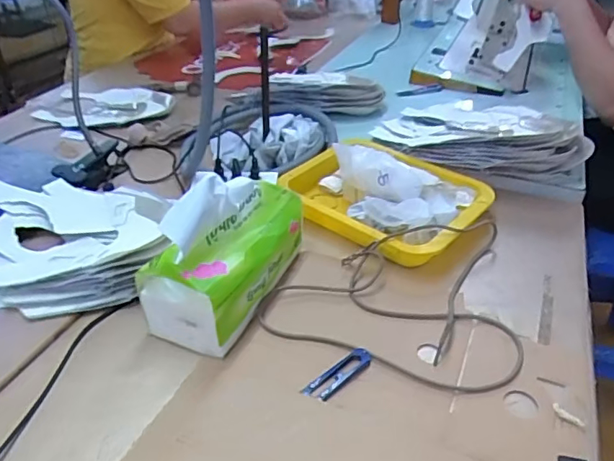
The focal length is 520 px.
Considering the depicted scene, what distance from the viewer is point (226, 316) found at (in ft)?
1.647

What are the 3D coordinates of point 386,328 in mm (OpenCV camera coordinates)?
(85, 105, 556)

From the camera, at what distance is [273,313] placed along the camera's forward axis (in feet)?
1.858

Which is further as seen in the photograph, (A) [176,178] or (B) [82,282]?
(A) [176,178]

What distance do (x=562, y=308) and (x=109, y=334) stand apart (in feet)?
1.626

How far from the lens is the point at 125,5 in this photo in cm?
121.0

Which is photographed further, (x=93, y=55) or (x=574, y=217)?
(x=93, y=55)

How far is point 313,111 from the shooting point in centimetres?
86.4

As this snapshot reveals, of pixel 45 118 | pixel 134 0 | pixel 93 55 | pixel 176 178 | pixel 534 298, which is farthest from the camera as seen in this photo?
pixel 93 55

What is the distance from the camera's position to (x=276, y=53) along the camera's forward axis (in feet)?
4.136

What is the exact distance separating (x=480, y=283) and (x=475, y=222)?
0.283 ft

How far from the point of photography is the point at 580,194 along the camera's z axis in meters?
0.735

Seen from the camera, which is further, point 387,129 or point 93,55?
point 93,55

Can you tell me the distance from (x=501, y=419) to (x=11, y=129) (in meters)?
0.938

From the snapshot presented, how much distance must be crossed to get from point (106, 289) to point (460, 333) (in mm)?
386

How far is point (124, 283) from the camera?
0.570 m

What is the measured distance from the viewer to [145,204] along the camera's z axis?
0.672 metres

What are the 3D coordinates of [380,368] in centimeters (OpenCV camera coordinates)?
(7.1, 13.5, 50.7)

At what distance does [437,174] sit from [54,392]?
537 millimetres

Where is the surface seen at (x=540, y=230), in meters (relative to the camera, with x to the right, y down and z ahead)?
(0.311, 0.000, 0.690)

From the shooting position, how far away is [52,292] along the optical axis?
1.883 ft

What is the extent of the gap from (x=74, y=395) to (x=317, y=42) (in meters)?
1.107

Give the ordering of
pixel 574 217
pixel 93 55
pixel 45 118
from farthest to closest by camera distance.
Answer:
1. pixel 93 55
2. pixel 45 118
3. pixel 574 217
